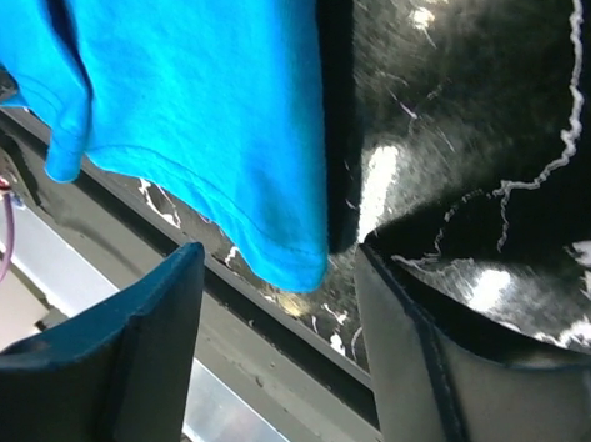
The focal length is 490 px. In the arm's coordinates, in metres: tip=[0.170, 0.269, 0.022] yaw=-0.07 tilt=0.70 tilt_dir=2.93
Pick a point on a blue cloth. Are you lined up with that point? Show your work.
Blue cloth: at (184, 80)
Spot straight below the gripper: (280, 251)
Offset right in the picture ≈ -0.040 m
Offset up in the picture ≈ 0.041 m
Picture right, in the arm's axes = (cos(yaw), sin(yaw)) = (cos(-0.07), sin(-0.07)) = (0.998, -0.070)
Picture up, in the arm's axes = (-sin(yaw), cos(yaw)) = (0.070, 0.998)
Move = offset right × picture right + offset up × picture up = -0.040 × (0.998, -0.070) + 0.041 × (0.070, 0.998) = (-0.037, 0.044) m
New position = tip + move = (0.170, 0.269) + (-0.037, 0.044) = (0.133, 0.313) m
Length of the move = √((-0.037)² + 0.044²) = 0.057 m
Lined up (within 0.02 m)? 0.057 ≥ 0.02, so no
